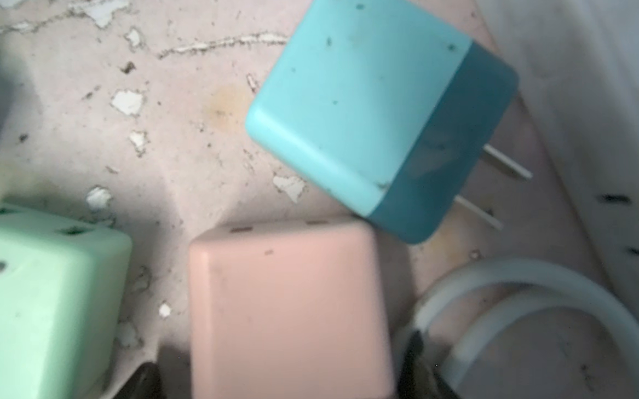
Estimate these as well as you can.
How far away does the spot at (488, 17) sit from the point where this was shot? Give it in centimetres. 10.2
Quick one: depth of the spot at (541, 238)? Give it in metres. 0.111
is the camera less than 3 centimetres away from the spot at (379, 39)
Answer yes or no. No
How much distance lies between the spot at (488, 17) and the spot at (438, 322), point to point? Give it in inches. 3.1
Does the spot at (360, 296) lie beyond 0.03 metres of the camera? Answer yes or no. Yes
